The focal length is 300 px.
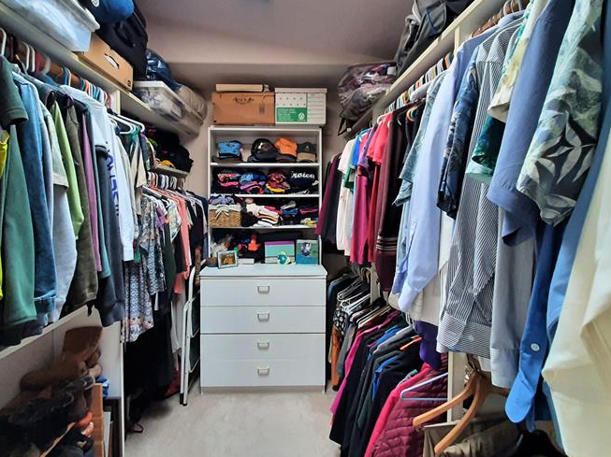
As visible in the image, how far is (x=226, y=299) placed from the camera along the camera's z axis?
77.1 inches

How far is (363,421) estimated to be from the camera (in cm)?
124

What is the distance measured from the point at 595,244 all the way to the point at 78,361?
161 centimetres

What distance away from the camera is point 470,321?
0.61 m

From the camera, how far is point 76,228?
0.80m

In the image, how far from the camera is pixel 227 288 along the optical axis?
77.0 inches

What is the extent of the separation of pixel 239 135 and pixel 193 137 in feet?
1.35

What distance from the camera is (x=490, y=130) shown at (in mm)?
517

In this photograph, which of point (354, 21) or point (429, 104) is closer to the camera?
point (429, 104)

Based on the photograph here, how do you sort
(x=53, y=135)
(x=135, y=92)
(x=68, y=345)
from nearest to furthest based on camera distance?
(x=53, y=135)
(x=68, y=345)
(x=135, y=92)

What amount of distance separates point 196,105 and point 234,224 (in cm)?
95

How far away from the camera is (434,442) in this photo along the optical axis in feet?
2.92

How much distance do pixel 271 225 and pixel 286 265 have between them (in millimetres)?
315

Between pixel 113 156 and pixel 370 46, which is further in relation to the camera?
pixel 370 46

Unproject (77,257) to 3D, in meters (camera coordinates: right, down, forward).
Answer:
(-0.62, 0.08, 0.80)

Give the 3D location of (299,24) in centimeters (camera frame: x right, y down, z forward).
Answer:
(-4, -125, 177)

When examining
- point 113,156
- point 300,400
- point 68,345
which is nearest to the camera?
point 113,156

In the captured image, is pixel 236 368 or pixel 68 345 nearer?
pixel 68 345

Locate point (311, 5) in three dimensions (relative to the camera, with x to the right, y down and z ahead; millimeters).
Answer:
(30, -1283, 1653)

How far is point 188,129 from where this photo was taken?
88.0 inches

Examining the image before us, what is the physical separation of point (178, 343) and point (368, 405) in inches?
47.4

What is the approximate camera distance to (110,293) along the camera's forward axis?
943mm

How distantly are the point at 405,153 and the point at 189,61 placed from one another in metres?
1.66
